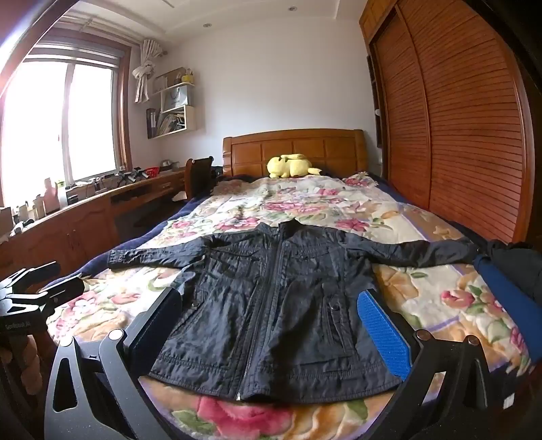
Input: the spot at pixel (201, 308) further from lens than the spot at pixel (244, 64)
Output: No.
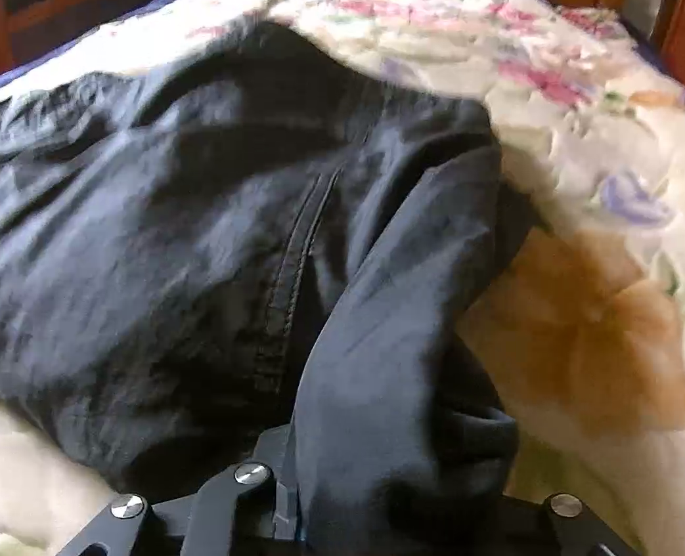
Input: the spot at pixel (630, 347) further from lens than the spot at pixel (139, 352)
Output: Yes.
